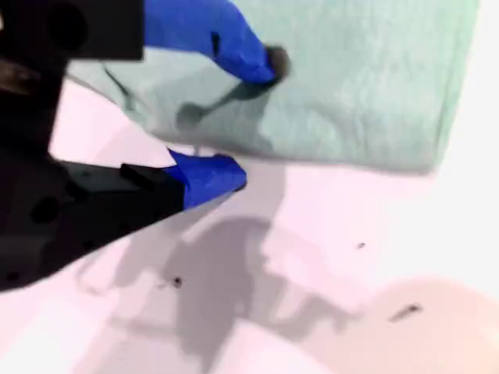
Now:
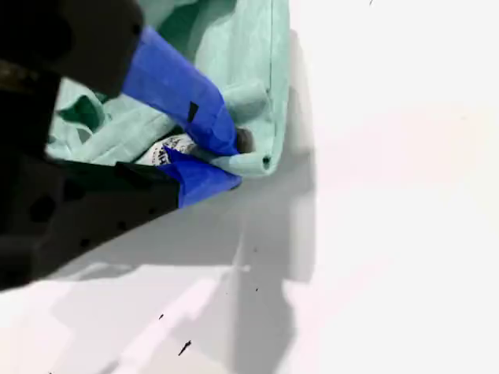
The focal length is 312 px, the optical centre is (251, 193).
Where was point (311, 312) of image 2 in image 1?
out of view
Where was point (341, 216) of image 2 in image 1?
out of view
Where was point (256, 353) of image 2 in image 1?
out of view
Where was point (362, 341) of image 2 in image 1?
out of view
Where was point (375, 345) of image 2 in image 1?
out of view
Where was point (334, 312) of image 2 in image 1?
out of view
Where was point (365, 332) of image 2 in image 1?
out of view
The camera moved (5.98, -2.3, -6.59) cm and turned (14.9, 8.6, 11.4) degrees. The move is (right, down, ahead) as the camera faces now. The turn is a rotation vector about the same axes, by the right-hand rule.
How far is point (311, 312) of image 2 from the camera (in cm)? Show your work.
Match in image 1: out of view, so can't triangulate
Depth by eye ≈ 11.4 cm
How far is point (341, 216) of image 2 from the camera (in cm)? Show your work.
Match in image 1: out of view, so can't triangulate
Depth by eye ≈ 11.7 cm
